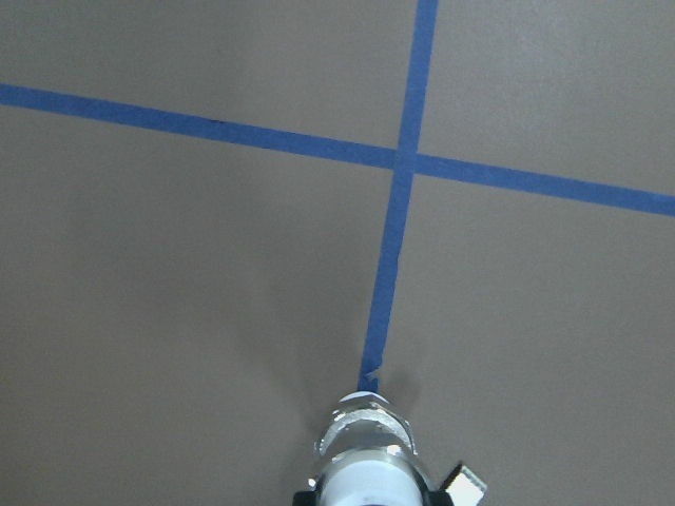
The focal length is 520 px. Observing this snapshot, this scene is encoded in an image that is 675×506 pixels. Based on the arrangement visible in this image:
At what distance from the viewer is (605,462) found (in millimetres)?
248

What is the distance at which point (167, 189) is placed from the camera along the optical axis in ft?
0.816

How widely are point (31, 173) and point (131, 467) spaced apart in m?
0.150

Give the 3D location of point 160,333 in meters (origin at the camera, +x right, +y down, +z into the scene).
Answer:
(-0.106, 0.040, 0.246)

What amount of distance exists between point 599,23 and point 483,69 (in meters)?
0.063

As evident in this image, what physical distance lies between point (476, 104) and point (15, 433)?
273 millimetres

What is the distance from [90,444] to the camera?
0.801 feet

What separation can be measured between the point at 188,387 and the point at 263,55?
0.541ft

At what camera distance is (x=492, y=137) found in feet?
0.827

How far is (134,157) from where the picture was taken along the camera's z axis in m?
0.249

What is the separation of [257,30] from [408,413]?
201 mm

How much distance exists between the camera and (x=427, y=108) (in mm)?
252

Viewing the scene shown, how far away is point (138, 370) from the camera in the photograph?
246mm

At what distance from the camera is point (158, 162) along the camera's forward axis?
24.9 centimetres

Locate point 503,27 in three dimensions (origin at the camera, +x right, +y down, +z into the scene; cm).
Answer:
(6.0, -11.0, 25.4)

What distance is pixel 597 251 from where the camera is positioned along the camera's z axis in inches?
9.88

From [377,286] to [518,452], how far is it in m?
0.105

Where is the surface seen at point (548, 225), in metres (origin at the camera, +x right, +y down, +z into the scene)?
(0.082, -0.012, 0.251)
